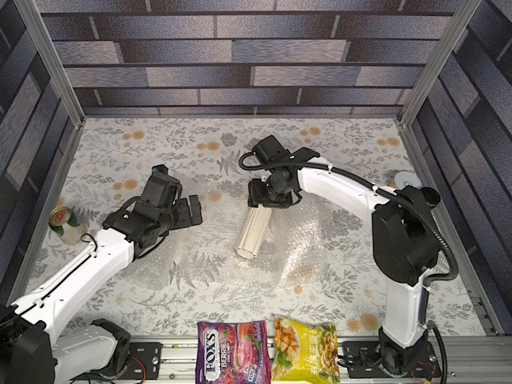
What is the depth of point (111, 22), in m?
0.996
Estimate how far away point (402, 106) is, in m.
1.242
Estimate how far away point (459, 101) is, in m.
1.001
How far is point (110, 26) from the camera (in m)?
1.001
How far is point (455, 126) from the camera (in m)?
1.014
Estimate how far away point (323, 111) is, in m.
1.267
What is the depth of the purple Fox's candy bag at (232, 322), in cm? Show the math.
True size ≈ 16.5 cm
Endpoints: (197, 322), (268, 321)
Size in pixels = √((268 − 197)² + (322 − 321)²) = 71 px
Focal length ≈ 340 px
Depth = focal length × true size ÷ size in pixels = 340 × 16.5 ÷ 71 = 79.0 cm
